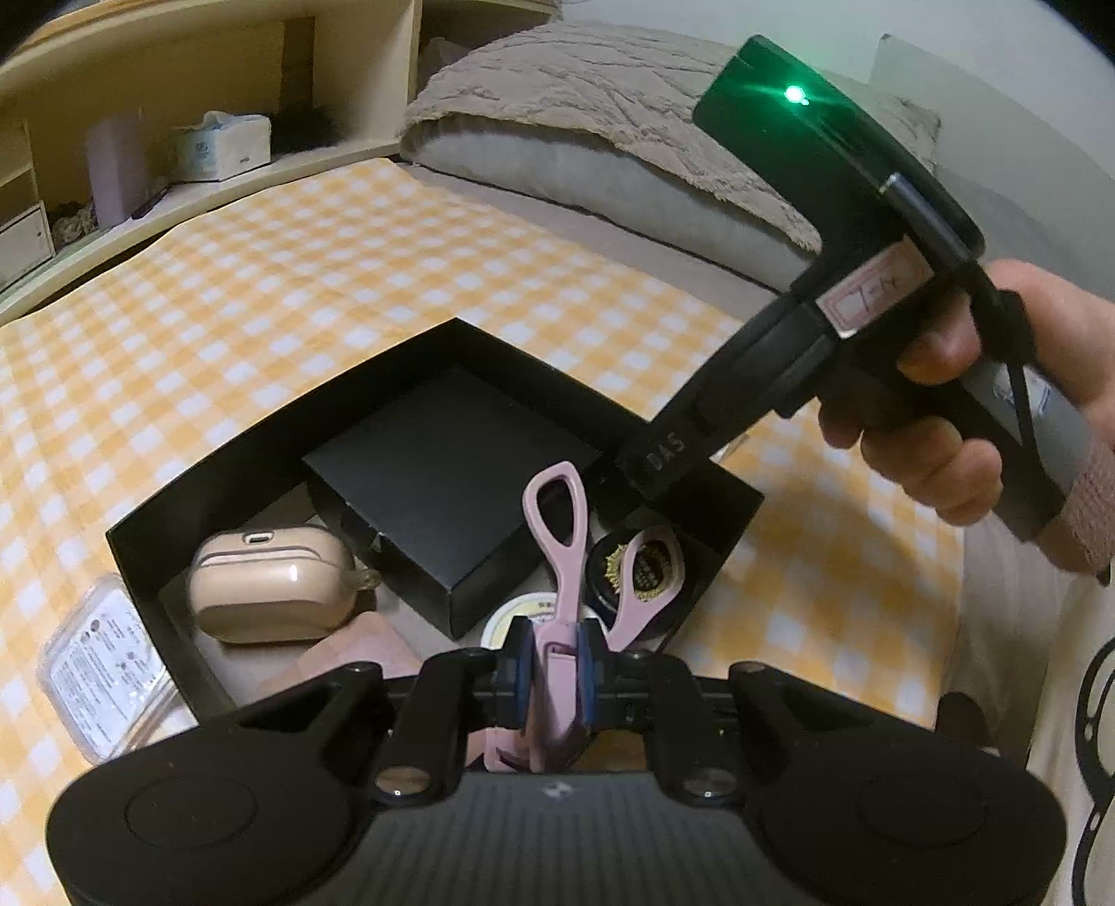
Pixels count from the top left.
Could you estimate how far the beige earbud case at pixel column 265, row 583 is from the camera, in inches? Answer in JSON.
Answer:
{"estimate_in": 6.9}
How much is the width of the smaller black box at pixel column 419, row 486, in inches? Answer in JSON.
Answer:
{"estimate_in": 4.0}
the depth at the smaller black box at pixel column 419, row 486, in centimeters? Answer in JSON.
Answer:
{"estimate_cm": 20.6}
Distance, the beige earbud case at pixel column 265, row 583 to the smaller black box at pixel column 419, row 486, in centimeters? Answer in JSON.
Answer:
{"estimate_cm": 7.4}
